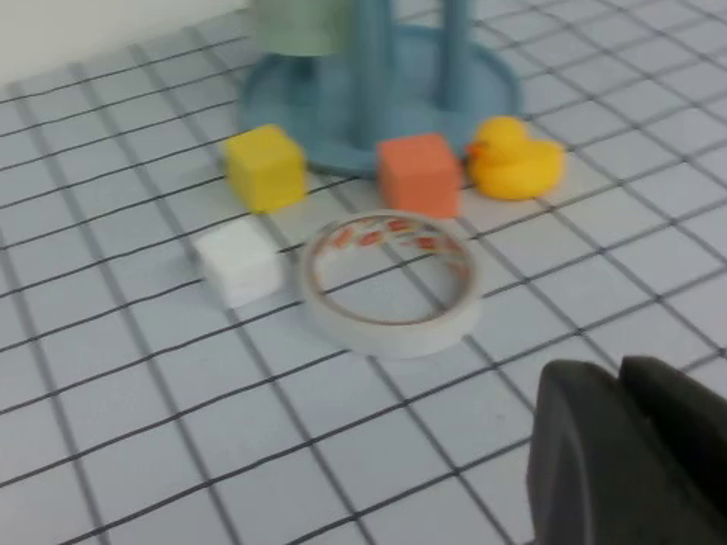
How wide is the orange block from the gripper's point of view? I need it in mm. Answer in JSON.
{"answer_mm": 41}

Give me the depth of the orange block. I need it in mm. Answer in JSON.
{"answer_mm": 462}

